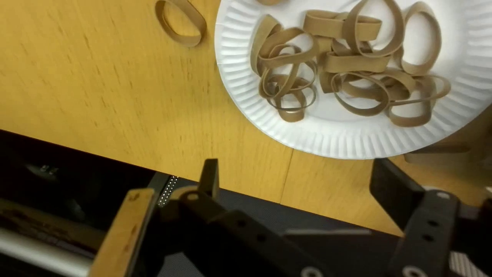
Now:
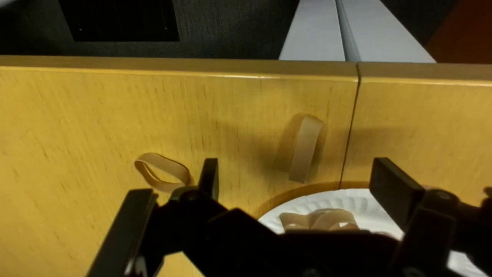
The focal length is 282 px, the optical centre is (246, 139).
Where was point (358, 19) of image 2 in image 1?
out of view
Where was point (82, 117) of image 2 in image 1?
out of view
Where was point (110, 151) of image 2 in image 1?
out of view
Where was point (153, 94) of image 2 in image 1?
out of view
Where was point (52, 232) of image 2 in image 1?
[19, 44]
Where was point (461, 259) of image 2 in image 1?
[477, 38]
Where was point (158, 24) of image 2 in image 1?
out of view
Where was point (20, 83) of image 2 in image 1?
out of view
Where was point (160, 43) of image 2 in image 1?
out of view
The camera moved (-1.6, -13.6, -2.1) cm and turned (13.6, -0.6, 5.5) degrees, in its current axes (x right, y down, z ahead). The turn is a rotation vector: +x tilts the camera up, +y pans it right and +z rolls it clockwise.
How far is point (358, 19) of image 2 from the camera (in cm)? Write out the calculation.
In image 1: out of view, so can't triangulate
Depth ≈ 29.1 cm
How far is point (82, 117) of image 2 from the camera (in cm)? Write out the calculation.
In image 1: out of view, so can't triangulate
Depth ≈ 25.0 cm
